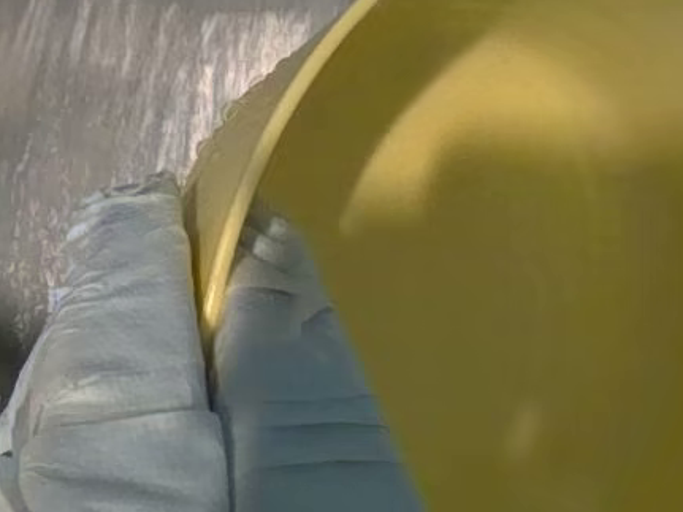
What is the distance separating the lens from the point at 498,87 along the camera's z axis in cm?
18.8

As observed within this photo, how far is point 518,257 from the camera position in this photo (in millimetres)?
198

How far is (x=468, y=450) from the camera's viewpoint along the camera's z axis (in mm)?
198

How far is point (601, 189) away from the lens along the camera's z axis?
0.200 metres

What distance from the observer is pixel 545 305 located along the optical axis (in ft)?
0.660

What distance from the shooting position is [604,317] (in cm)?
20.5

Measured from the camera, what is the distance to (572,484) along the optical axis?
0.676ft

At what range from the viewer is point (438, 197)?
7.42 inches

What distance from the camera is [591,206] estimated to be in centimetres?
20.1
